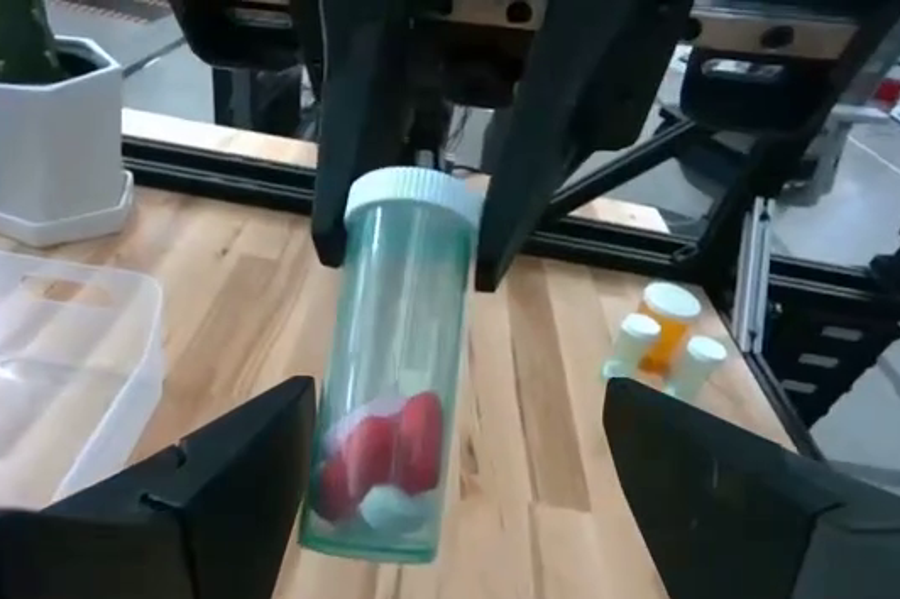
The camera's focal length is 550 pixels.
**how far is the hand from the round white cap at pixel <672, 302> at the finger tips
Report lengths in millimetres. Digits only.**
394

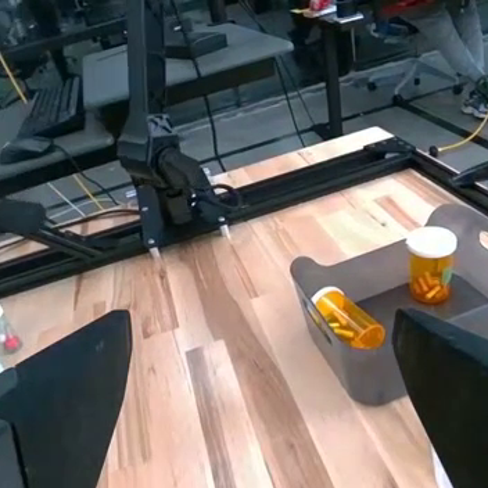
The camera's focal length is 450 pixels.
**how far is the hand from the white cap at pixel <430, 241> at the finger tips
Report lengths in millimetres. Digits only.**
384

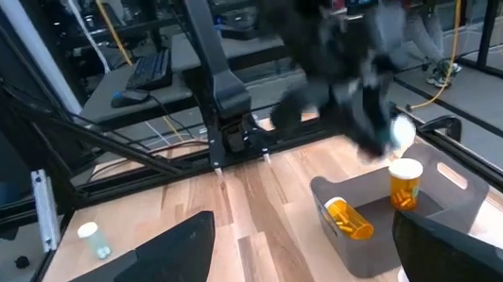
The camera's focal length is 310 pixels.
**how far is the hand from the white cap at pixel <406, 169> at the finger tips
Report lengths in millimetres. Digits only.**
381

